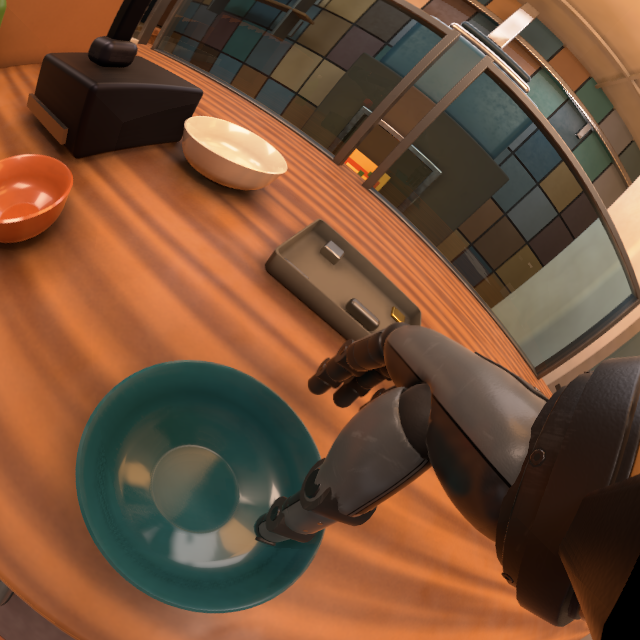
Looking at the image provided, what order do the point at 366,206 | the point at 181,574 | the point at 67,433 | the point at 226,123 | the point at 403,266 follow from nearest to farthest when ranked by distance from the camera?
the point at 181,574
the point at 67,433
the point at 226,123
the point at 403,266
the point at 366,206

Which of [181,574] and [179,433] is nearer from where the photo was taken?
[181,574]

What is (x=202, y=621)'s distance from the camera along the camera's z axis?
94mm

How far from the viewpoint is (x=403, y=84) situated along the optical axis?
25.83 inches

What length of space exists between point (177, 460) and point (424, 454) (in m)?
0.146

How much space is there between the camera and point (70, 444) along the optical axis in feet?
0.379

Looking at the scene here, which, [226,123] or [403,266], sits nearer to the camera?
[226,123]

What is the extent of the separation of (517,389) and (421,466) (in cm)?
3.6

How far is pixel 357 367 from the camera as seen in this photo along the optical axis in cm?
16.4

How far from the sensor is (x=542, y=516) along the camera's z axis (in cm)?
3.1

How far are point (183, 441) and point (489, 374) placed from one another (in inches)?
6.70

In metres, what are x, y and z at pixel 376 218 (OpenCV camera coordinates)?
(0.149, -0.268, 0.728)

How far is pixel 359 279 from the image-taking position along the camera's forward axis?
1.448 feet

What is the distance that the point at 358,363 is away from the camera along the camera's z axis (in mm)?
160

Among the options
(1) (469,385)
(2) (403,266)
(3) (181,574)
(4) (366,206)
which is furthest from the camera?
(4) (366,206)

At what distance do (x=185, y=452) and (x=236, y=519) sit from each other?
2.08 inches

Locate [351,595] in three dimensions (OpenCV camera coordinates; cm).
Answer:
(2.4, 21.1, 15.2)

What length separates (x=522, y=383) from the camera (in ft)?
0.223

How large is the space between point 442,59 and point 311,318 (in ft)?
7.430

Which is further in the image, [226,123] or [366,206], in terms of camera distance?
[366,206]

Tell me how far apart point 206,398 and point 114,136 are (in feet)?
1.118

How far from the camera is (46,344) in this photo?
0.134 metres

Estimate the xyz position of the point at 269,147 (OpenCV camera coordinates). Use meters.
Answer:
(-0.084, -0.286, 0.421)
